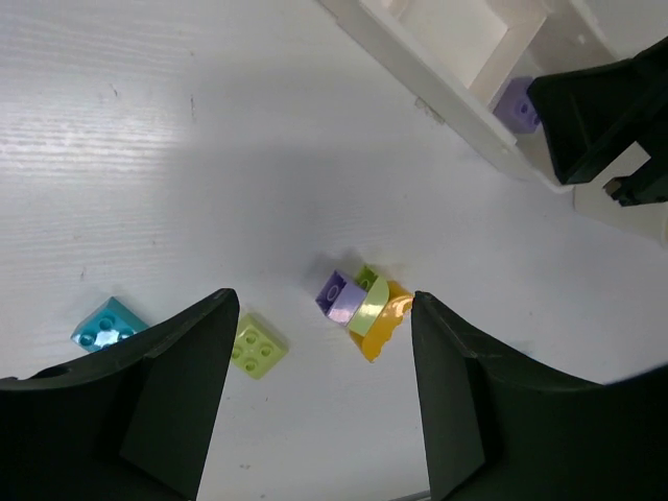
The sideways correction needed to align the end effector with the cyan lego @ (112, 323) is 140 mm to the left.
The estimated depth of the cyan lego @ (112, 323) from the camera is 267 mm.
